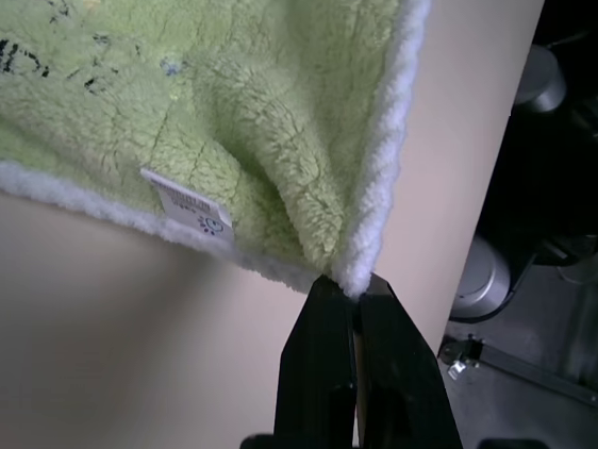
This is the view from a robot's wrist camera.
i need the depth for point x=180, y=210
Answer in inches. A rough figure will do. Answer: Close to 6 inches.
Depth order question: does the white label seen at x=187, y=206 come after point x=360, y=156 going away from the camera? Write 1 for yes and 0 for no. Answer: 1
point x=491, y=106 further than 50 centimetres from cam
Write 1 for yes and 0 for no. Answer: 0
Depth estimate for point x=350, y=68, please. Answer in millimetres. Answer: Its depth is about 152 millimetres.
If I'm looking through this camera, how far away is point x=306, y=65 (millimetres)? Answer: Roughly 166 millimetres from the viewpoint.
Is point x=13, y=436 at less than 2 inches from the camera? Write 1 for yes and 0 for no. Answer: 0
